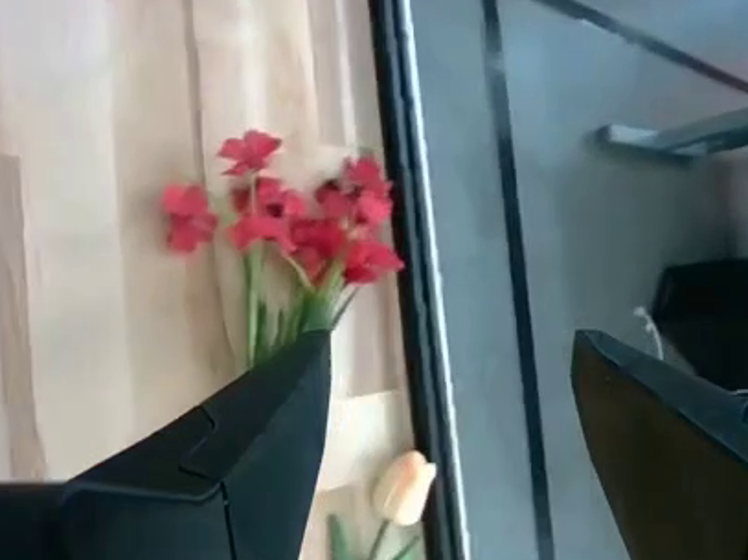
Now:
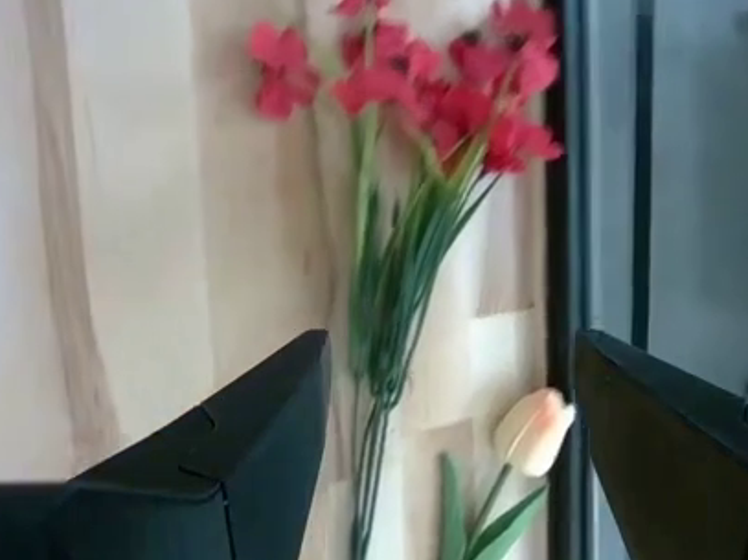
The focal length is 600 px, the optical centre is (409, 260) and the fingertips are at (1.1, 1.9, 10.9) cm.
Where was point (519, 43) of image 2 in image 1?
[360, 193]
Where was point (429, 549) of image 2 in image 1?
out of view
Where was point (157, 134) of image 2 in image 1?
[90, 269]
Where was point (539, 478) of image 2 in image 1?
[411, 527]
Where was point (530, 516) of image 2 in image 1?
out of view
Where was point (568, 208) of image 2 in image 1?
[416, 306]
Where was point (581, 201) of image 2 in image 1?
[426, 300]
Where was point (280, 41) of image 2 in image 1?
[185, 197]
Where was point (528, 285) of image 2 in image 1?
[391, 370]
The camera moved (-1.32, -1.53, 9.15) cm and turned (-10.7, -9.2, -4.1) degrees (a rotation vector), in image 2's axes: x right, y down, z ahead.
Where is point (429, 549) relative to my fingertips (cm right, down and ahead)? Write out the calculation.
Same point in image 1: out of view, so can't triangulate
Estimated depth: about 31.0 cm
Right of the camera: about 1.0 cm
Down from the camera: about 15.1 cm
Offset = (right, down, depth) - fingertips = (1.0, 15.1, 31.0) - (1.1, 1.9, 10.9) = (-0.1, 13.2, 20.1) cm
Is that point where the fingertips would close? no
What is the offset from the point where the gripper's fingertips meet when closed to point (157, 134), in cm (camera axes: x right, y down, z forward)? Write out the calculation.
Same point in image 1: (90, 269)
Lens distortion: small
With the camera's turn undone = (90, 269) rotated by (10.7, 9.2, 4.1) degrees = (205, 140)
Disparity in x = 205 - 157 = 48 px
Pixels from centre = 205 - 409 = -204 px
Depth = (focal length * move right - pixels from centre * move ahead) / disparity = (600 * (-1.32) - (-204) * 9.15) / 48 = (-792 - (-1866.6)) / 48 = 1074.6 / 48 = 22.4 cm
Right of the camera = (x - centre x) * depth / focal length = (157 - 409) * 22.4 / 600 = -9.4 cm
Down from the camera = (y - centre y) * depth / focal length = (134 - 260) * 22.4 / 600 = -4.7 cm
Offset = (right, down, depth) - fingertips = (-9.4, -4.7, 22.4) - (1.1, 1.9, 10.9) = (-10.5, -6.6, 11.5) cm
Is that point where the fingertips would close? no
